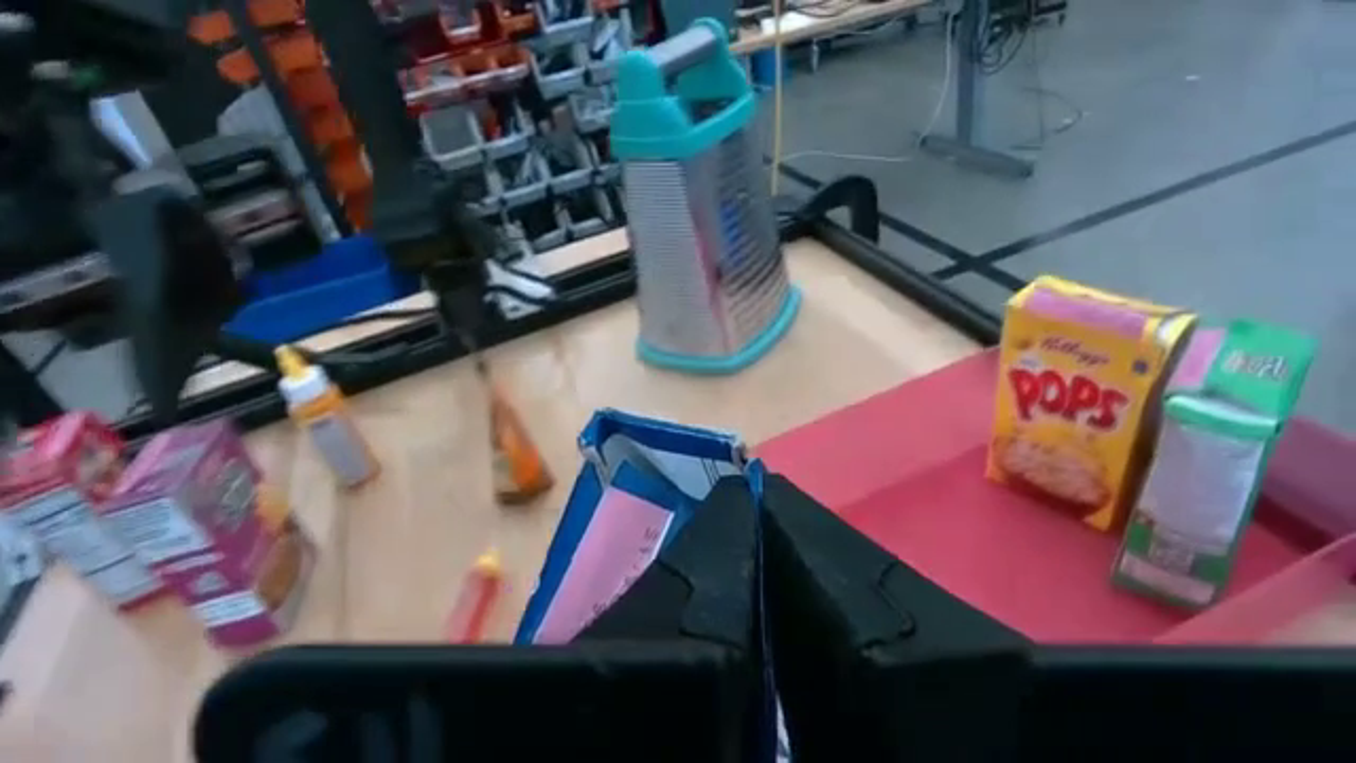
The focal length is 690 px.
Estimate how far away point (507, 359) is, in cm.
65.3
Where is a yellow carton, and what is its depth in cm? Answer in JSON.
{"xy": [1090, 340], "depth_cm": 33.0}
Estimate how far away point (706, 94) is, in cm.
53.5
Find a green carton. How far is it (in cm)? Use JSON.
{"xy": [1232, 393], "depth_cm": 26.9}
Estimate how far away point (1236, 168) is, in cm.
254.0
